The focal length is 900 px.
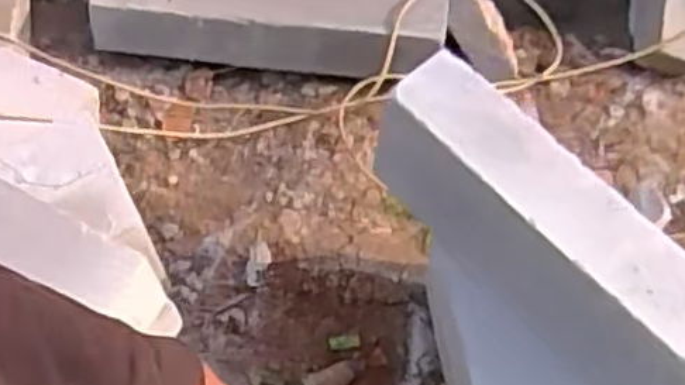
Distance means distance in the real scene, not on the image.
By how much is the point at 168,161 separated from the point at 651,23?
895 millimetres

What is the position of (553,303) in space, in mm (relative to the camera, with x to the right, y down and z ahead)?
(230, 124, 1027)

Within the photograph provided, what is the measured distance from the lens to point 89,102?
144.1 centimetres

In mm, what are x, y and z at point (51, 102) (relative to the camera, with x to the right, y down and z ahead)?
(-473, -148, 1436)

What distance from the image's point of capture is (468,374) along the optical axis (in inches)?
44.80

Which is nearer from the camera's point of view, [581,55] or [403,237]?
[403,237]

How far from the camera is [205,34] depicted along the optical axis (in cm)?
150.9

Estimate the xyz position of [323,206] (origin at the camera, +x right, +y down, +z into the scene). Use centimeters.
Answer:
(-3.1, 2.2, 140.4)

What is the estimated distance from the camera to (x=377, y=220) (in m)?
1.397

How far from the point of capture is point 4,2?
154.5 centimetres

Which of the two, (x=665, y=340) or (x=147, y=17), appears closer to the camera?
(x=665, y=340)

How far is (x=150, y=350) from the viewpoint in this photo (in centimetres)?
56.9

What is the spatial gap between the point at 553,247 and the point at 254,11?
714 mm

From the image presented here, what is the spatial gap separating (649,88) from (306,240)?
2.142 feet

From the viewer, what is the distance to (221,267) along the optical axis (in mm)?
1364

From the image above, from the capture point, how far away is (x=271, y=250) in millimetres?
1377

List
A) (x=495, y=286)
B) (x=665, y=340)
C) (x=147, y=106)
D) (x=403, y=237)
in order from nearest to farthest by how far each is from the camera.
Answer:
1. (x=665, y=340)
2. (x=495, y=286)
3. (x=403, y=237)
4. (x=147, y=106)

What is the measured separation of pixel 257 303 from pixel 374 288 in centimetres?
17.6

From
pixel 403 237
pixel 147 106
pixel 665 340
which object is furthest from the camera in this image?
pixel 147 106

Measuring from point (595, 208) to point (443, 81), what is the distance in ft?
0.720

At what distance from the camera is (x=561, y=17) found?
174.4 cm

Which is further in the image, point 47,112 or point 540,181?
point 47,112

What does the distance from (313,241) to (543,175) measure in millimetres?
455
